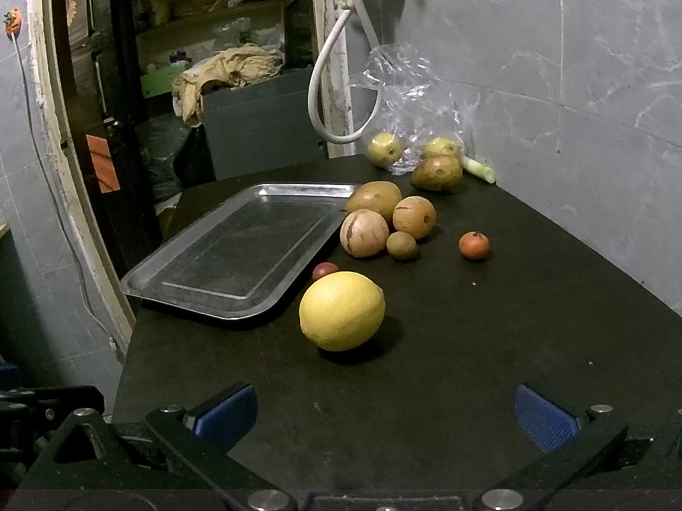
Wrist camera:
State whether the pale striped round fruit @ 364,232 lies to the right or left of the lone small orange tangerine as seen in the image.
left
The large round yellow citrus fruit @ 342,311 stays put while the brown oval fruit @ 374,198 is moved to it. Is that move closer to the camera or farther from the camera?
closer
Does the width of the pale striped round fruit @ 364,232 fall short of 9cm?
yes
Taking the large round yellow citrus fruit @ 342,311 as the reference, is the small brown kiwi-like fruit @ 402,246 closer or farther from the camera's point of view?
farther
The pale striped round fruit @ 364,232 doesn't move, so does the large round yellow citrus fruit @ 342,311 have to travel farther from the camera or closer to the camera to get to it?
farther
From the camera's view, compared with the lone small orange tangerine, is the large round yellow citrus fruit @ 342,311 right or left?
left
